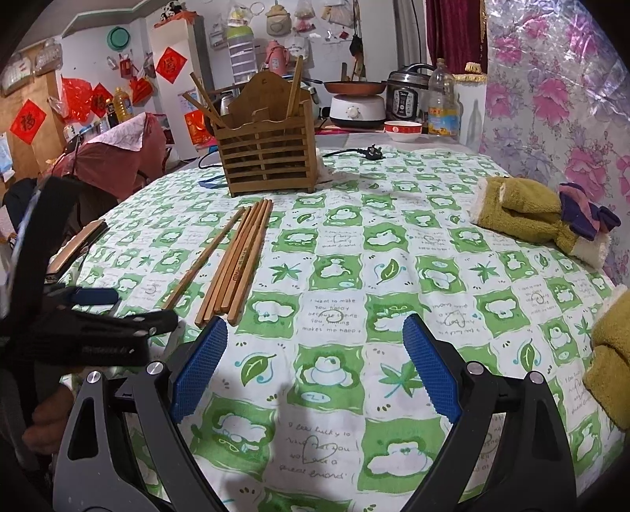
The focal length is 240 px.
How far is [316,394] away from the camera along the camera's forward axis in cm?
12.2

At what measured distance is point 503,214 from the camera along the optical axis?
21.7cm

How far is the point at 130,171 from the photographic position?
136.7 centimetres

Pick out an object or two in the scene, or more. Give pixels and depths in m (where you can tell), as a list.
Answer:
- slatted wooden utensil holder [266, 156]: 0.339 m
- flat tan case [75, 246]

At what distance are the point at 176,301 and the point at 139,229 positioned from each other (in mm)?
232

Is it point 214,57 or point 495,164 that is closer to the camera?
point 495,164

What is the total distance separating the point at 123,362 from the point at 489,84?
0.872m

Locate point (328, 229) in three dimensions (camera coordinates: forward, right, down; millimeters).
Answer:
(263, 15, -25)

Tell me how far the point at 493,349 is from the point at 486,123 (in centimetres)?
71.1

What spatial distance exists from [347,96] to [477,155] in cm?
53.8

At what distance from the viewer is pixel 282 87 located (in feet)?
1.039

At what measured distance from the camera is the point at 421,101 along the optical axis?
2.316 feet

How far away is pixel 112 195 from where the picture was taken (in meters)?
1.257

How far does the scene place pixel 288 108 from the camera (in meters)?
0.287

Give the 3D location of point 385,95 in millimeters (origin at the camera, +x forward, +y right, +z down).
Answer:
(797, 282, -630)

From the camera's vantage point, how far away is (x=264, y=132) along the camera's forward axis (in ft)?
1.034

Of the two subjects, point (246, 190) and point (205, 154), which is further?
point (205, 154)
